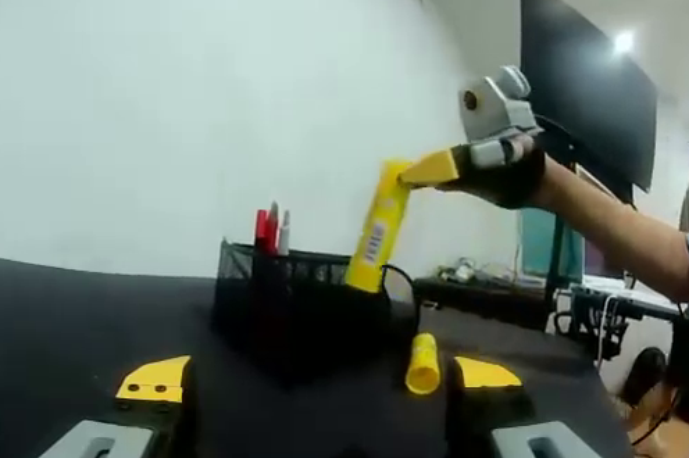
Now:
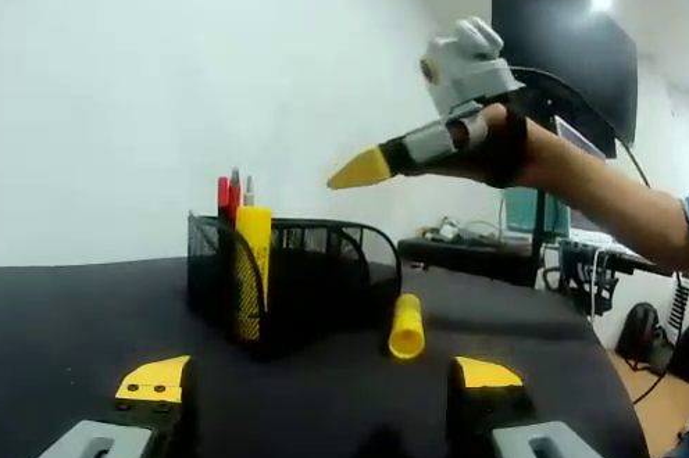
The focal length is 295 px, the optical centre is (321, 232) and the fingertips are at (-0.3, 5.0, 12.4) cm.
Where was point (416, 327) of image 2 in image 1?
[432, 364]
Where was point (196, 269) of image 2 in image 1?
[224, 292]
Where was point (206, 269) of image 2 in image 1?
[235, 293]
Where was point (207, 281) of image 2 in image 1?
[236, 304]
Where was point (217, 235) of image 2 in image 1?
[251, 263]
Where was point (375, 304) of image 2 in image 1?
[394, 341]
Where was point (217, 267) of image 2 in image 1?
[248, 292]
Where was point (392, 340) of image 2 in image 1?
[409, 377]
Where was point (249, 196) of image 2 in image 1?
[285, 229]
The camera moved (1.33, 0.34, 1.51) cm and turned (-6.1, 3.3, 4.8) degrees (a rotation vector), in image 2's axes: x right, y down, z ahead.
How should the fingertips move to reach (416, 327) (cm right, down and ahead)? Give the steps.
Same point in image 1: (432, 364)
Lens distortion: too large to triangulate
Depth ≈ 22.7 cm
Right of the camera ≈ 7.9 cm
Down from the camera ≈ 7.9 cm
From the fingertips = (right, down, depth) − fingertips = (7.9, 7.9, 22.7) − (-0.3, 5.0, 12.4) = (8.2, 2.9, 10.3) cm
Between the fingers? no
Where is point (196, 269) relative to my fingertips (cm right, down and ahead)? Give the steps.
Same point in image 1: (224, 292)
Lens distortion: too large to triangulate
Depth ≈ 27.9 cm
Right of the camera ≈ -12.7 cm
Down from the camera ≈ 3.8 cm
From the fingertips = (right, down, depth) − fingertips = (-12.7, 3.8, 27.9) − (-0.3, 5.0, 12.4) = (-12.4, -1.2, 15.5) cm
Between the fingers? no
